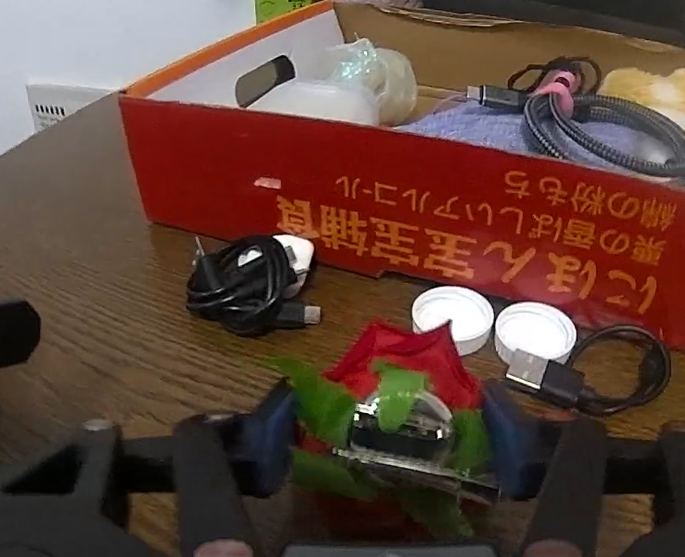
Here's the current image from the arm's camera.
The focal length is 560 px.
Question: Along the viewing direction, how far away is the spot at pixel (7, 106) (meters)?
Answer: 1.204 m.

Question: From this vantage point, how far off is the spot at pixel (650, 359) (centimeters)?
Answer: 18.6 cm.

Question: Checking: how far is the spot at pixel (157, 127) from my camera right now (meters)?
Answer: 0.237 m.

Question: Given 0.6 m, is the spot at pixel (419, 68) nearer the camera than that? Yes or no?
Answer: Yes.

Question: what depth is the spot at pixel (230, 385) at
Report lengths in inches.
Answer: 7.7 in.

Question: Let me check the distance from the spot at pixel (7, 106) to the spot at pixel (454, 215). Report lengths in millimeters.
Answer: 1413 mm.

